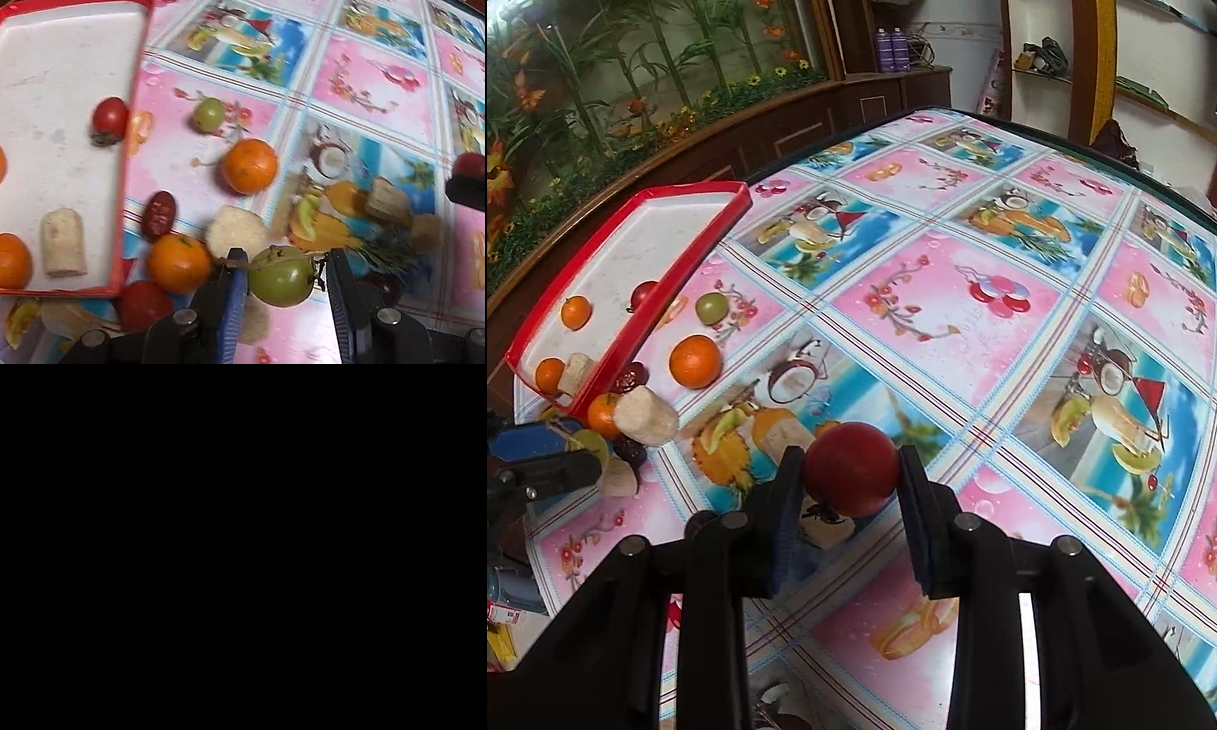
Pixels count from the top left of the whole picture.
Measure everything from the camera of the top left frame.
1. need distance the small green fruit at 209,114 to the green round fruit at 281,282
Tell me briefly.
Just about 144 millimetres.
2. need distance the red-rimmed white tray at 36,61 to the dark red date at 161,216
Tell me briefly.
Just about 214 millimetres.
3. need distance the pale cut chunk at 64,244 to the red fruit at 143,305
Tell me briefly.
Just about 55 millimetres.
